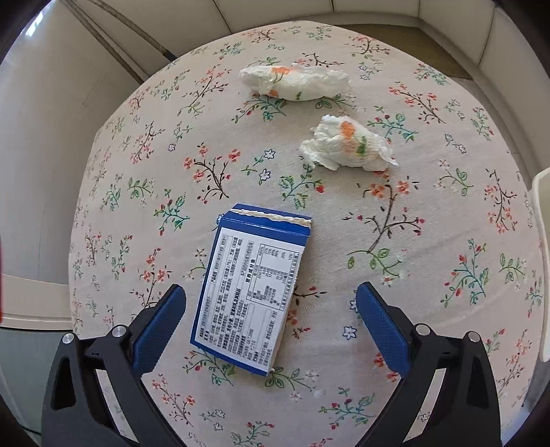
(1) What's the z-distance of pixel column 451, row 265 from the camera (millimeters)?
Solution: Estimated at 101 mm.
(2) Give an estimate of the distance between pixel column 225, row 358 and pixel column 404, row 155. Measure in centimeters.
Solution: Straight line: 18.5 cm.
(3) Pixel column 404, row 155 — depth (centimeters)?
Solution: The depth is 12.6 cm.
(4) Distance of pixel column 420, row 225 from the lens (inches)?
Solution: Estimated at 4.5 in.
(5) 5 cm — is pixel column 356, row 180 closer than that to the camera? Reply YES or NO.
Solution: NO.
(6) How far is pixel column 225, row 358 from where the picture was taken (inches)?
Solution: Depth: 4.4 in.
